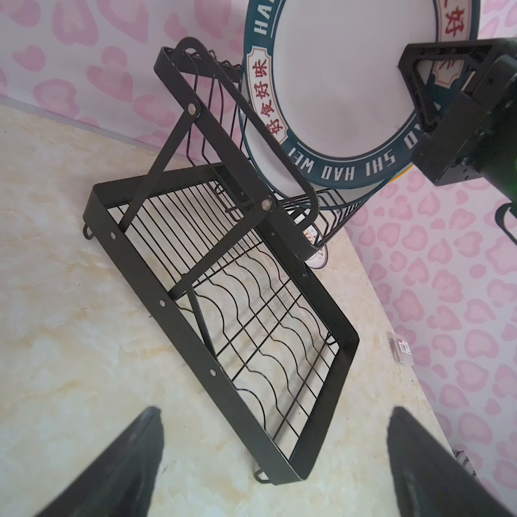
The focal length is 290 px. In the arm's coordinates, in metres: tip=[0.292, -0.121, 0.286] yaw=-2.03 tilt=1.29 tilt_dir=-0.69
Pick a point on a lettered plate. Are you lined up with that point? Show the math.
Lettered plate: at (335, 81)
Spot straight below the gripper: (72, 501)
Gap right in the image ~ 0.048 m
Gap up in the image ~ 0.282 m
Image right, in the arm's axes = (cos(yaw), sin(yaw)) = (cos(-2.03), sin(-2.03)) = (-0.443, -0.896)
Image up, in the arm's axes = (-sin(yaw), cos(yaw)) = (0.896, -0.443)
Move = gap right * image right + gap up * image up = 0.048 * (-0.443, -0.896) + 0.282 * (0.896, -0.443) = (0.231, -0.168) m
Goal = tip + move = (0.292, -0.121) + (0.231, -0.168) = (0.523, -0.289) m
Distance to move = sqrt(0.231**2 + (-0.168)**2) = 0.286 m
Lined up (within 0.02 m)? 0.286 >= 0.02, so no
